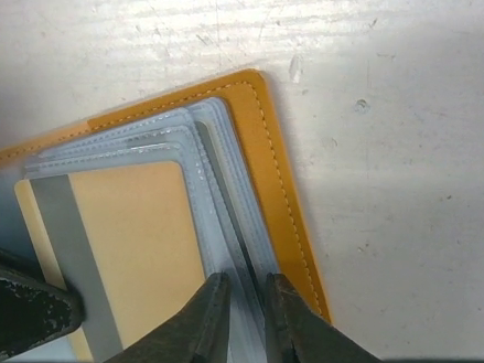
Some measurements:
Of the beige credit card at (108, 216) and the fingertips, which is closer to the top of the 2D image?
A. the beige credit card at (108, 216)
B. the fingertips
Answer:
A. the beige credit card at (108, 216)
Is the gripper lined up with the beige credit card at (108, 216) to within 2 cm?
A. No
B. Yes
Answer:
A. No
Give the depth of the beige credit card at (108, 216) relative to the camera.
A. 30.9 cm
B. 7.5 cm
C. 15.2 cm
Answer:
C. 15.2 cm
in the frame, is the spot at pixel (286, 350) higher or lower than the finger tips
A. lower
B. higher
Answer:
A. lower
